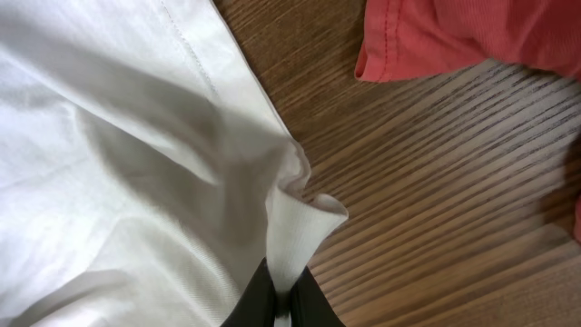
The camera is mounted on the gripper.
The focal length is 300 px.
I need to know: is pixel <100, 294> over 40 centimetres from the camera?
no

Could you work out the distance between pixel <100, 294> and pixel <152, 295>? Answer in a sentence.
Measured point to point, pixel <100, 294> and pixel <152, 295> are 3.7 centimetres apart.

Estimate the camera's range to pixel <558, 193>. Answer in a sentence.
Seen from the camera, pixel <558, 193> lies at a depth of 16.1 centimetres.

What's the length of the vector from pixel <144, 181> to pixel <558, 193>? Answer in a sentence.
In the real scene, pixel <144, 181> and pixel <558, 193> are separated by 22.8 centimetres, point to point.

